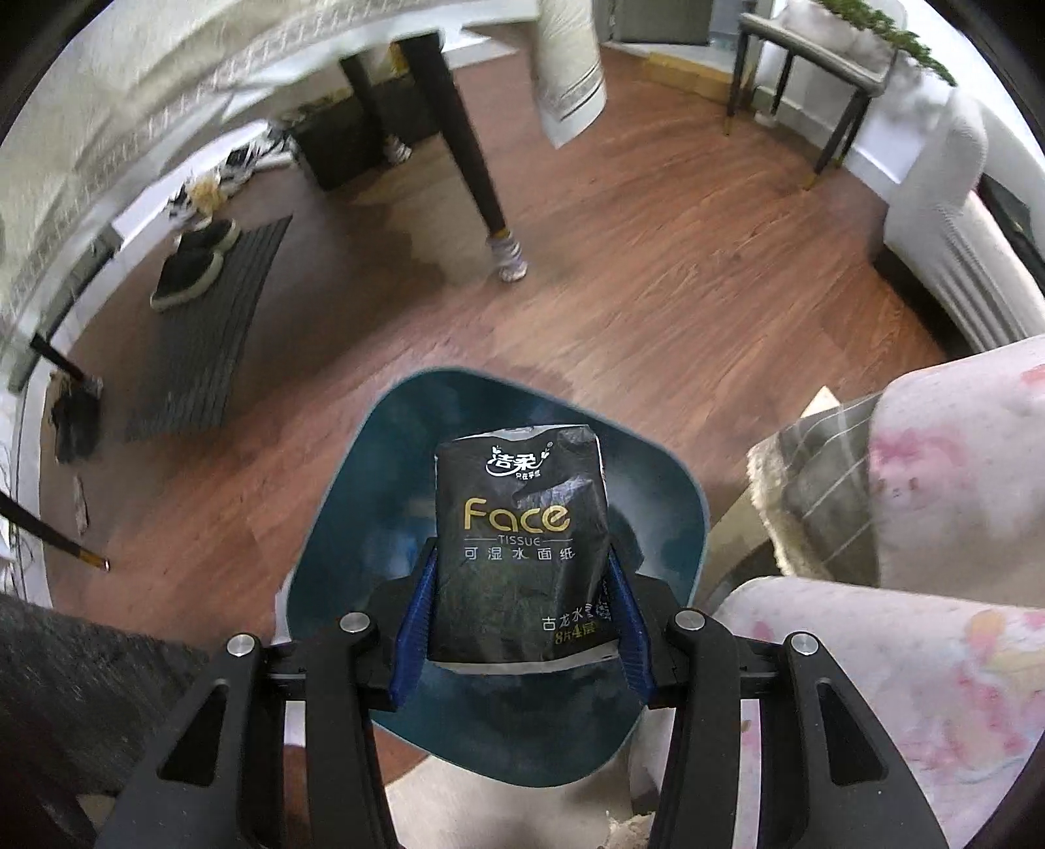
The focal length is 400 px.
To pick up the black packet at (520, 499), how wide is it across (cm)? 4.7cm.
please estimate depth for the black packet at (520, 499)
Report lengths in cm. 11.3cm.
